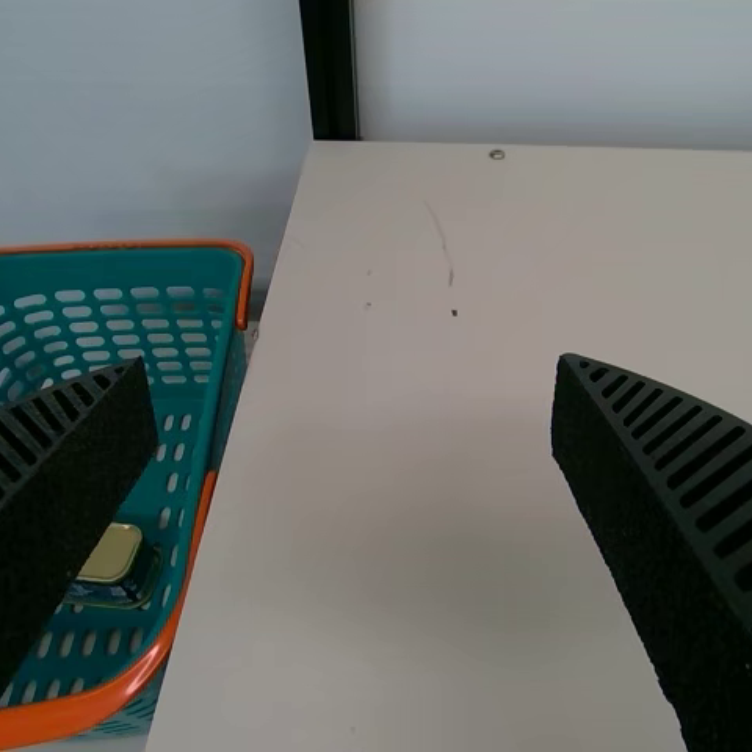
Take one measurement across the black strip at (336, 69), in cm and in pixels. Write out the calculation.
Real size ≈ 4.1 cm
Opposite edges: (305, 71), (354, 68)
Apparent size = sqrt((354 - 305)^2 + (71 - 68)^2) = 49 px
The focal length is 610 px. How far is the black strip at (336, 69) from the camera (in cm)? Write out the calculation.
Depth = focal length * real size / apparent size = 610 * 4.1 / 49 = 51.0 cm
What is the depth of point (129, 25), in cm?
52.4
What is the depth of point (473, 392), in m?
0.367
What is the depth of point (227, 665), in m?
0.269
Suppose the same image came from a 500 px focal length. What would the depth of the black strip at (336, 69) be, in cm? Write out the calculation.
Depth = focal length * real size / apparent size = 500 * 4.1 / 49 = 41.8 cm
